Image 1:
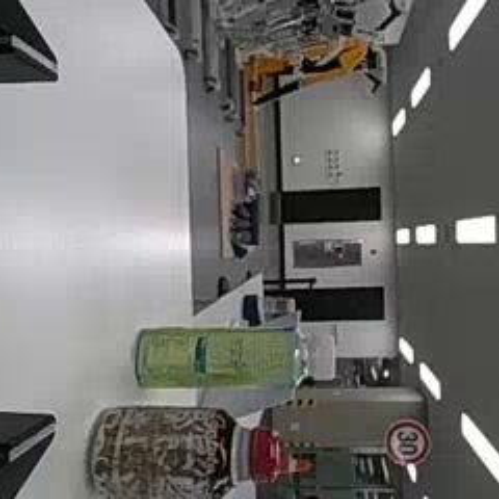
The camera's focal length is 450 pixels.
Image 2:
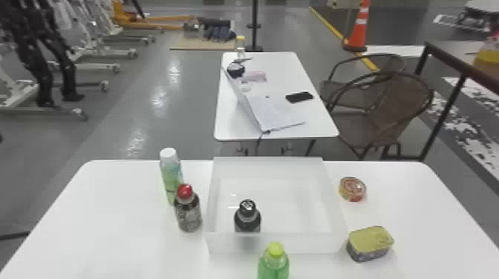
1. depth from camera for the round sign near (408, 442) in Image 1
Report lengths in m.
4.64
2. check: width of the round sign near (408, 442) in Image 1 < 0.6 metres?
yes
